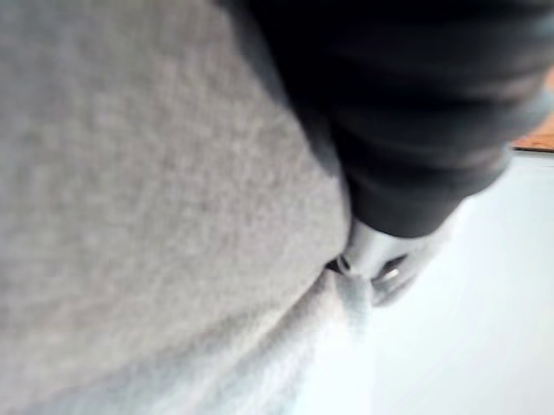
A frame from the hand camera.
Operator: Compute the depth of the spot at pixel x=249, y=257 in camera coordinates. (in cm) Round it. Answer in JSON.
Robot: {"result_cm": 5}
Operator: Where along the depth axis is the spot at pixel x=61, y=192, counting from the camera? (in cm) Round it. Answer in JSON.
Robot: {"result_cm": 3}
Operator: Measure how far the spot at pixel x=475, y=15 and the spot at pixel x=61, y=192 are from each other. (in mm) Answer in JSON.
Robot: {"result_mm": 57}
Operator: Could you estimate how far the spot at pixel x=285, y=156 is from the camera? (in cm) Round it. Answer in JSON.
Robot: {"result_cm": 5}
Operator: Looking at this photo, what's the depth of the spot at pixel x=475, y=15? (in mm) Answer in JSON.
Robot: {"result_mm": 31}
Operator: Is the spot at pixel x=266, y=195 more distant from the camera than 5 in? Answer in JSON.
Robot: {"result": false}
